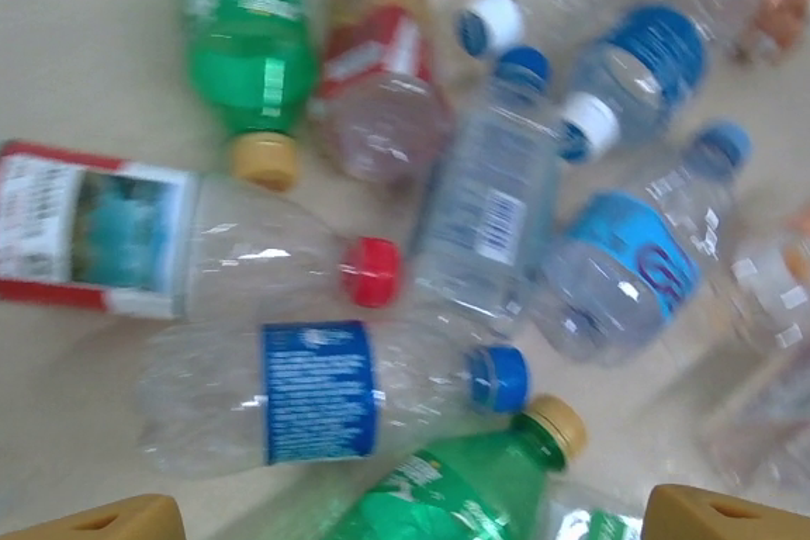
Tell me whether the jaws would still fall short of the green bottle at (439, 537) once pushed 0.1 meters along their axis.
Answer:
nope
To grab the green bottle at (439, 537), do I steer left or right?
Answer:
right
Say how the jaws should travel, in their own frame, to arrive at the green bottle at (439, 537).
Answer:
0.011 meters right, 0.084 meters down, 0.069 meters forward
